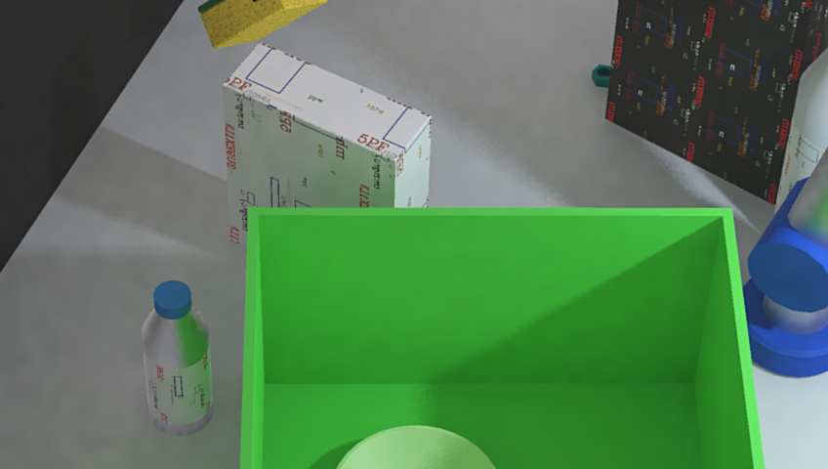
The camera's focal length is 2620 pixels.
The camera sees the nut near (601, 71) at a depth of 2.46 metres.
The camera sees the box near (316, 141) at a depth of 2.15 metres.
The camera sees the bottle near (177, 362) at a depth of 2.10 metres.
